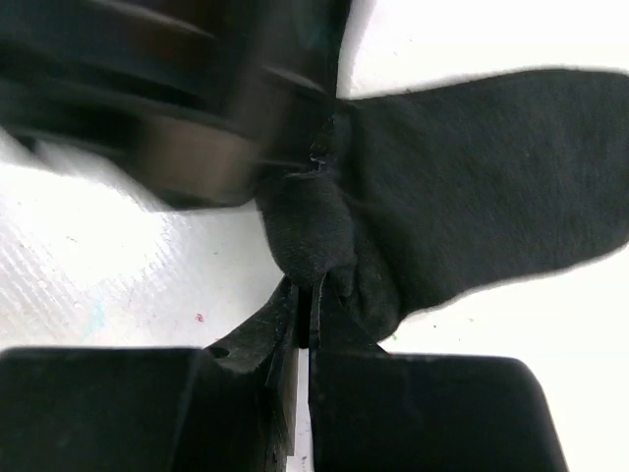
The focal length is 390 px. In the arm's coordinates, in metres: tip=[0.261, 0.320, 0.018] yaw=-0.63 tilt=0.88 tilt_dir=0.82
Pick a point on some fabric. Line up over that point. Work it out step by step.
Fabric: at (437, 194)
Where the gripper would land: (306, 279)
Gap right in the image ≈ 0.056 m
Gap up in the image ≈ 0.035 m
Image right, in the arm's axes = (cos(yaw), sin(yaw)) = (cos(-0.63), sin(-0.63)) = (0.808, -0.589)
Image up, in the arm's axes = (-sin(yaw), cos(yaw)) = (0.589, 0.808)
Move = gap right * image right + gap up * image up = 0.056 * (0.808, -0.589) + 0.035 * (0.589, 0.808) = (0.066, -0.005) m
New position = tip + move = (0.261, 0.320) + (0.066, -0.005) = (0.327, 0.315) m
Distance to move = sqrt(0.066^2 + (-0.005)^2) = 0.066 m
Lined up before moving (within 0.02 m)? 0.066 >= 0.02, so no
